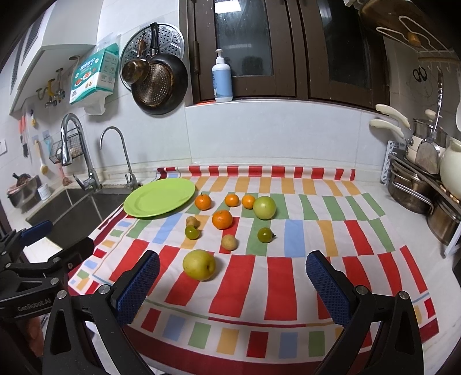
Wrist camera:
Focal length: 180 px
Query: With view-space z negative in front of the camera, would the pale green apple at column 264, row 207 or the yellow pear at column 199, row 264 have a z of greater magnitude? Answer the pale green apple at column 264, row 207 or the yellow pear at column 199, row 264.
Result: the pale green apple
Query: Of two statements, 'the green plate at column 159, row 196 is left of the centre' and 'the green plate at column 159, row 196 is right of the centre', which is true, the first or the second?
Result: the first
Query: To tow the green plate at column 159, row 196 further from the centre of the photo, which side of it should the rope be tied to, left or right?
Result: left
